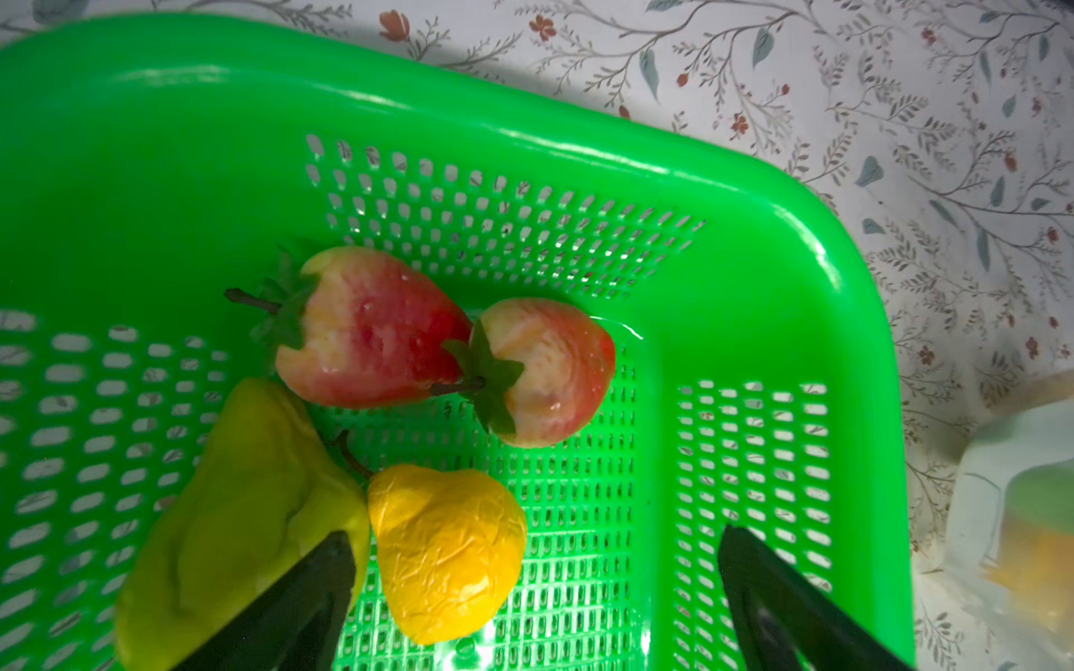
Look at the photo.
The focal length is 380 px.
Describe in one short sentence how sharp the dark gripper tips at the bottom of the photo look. The dark gripper tips look blurry and out of focus.
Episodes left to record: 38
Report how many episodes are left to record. 38 episodes
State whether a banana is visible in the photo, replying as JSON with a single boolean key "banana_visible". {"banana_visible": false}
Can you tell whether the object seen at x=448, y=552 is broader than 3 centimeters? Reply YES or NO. YES
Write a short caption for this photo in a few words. Artificial-looking fruit in a green plastic basket
